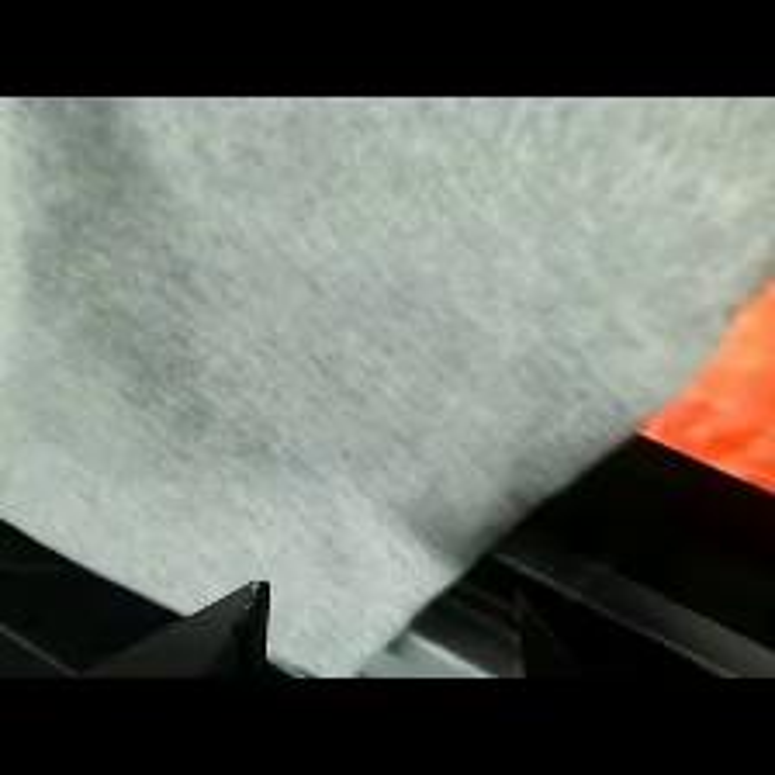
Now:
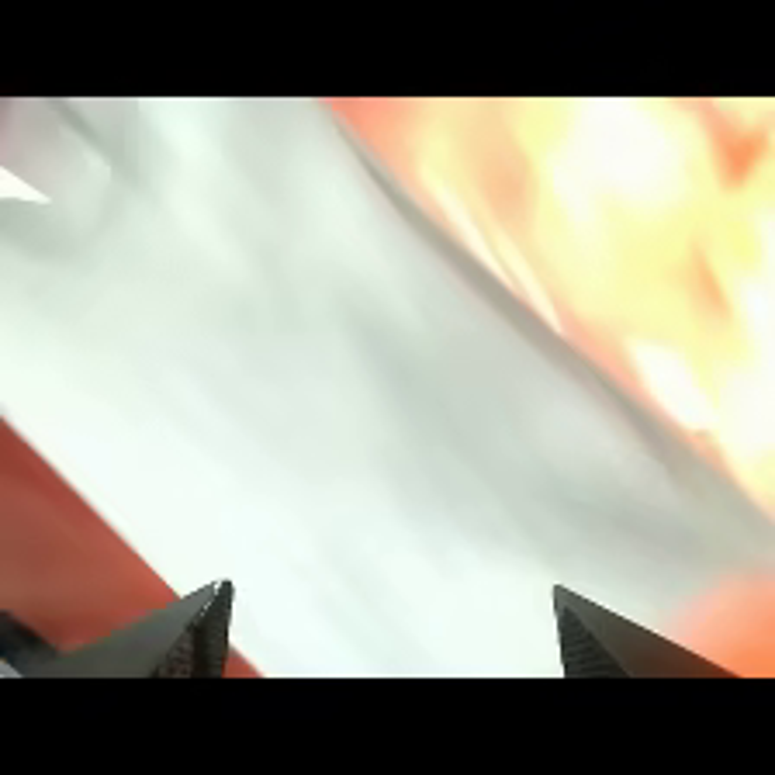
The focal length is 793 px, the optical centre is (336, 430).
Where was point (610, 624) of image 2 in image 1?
on the gripper
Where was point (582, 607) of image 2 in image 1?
on the gripper
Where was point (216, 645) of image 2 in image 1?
on the gripper
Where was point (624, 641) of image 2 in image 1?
on the gripper
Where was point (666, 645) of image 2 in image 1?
on the gripper
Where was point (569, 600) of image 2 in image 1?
on the gripper
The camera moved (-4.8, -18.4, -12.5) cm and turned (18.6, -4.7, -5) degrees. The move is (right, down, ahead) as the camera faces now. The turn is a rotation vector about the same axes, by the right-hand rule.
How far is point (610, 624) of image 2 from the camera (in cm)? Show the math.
In image 1: it moves with the camera, so can't triangulate
Depth by eye ~ 16.5 cm
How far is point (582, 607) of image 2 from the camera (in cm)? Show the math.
In image 1: it moves with the camera, so can't triangulate
Depth by eye ~ 17.6 cm
